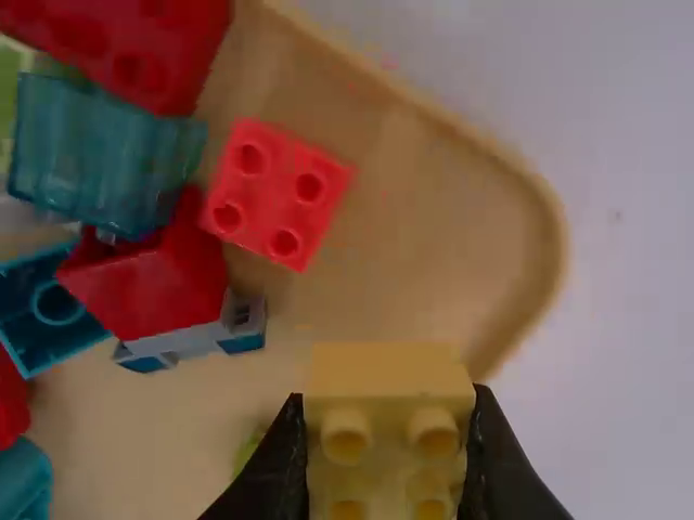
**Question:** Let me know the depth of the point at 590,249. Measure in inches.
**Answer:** 5.1 in

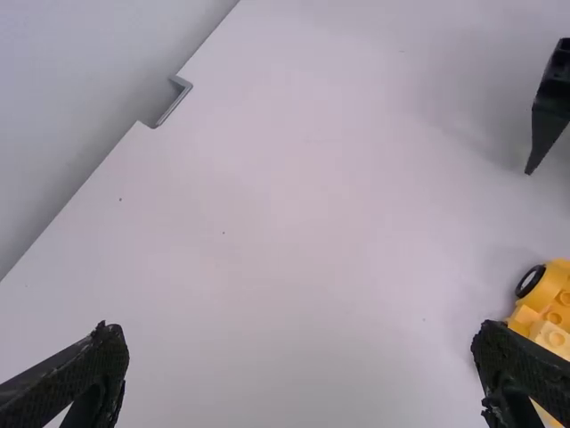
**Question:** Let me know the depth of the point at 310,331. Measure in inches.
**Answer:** 10.5 in

